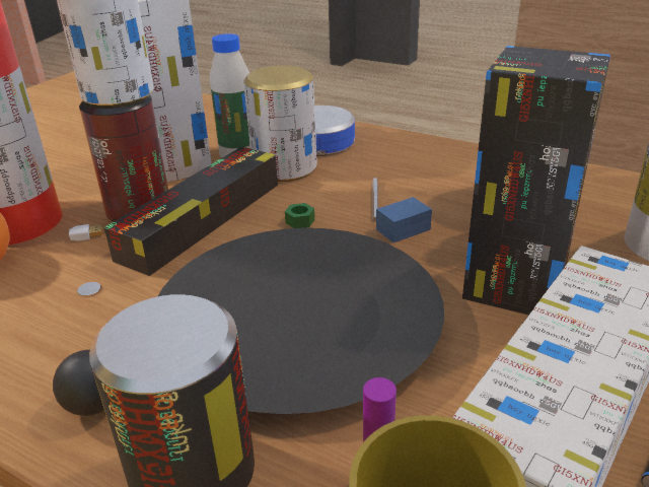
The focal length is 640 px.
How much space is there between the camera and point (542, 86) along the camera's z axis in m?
0.41

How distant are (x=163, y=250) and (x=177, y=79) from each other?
0.663ft

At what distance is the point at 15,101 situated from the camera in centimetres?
56.6

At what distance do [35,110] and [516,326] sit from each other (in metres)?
0.76

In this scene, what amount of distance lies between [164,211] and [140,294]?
3.33 inches

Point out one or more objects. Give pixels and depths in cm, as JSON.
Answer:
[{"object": "can", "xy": [283, 118], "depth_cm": 66.2}, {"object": "plate", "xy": [317, 314], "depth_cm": 50.1}, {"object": "bottle", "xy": [229, 93], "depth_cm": 71.4}]

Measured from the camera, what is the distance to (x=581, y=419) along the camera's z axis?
1.062 ft

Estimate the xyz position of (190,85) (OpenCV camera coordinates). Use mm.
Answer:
(-142, -167, 672)

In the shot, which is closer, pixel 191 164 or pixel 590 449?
pixel 590 449

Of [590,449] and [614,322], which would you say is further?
[614,322]

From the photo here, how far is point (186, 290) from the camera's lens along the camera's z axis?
0.52 meters

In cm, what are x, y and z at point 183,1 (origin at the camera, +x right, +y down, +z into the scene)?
(-14.0, -23.9, 62.8)

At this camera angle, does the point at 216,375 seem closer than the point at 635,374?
Yes

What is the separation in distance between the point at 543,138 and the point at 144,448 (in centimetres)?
31.0

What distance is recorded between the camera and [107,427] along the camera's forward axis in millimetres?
415

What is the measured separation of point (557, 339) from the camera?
0.38m

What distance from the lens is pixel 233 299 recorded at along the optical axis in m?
0.52

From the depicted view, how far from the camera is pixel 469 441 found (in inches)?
11.34
